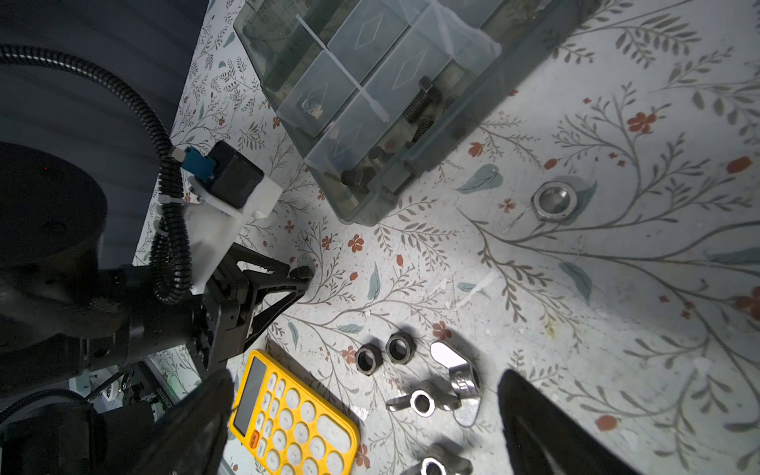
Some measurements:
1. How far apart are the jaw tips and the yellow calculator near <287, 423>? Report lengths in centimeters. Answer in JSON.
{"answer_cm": 20.8}
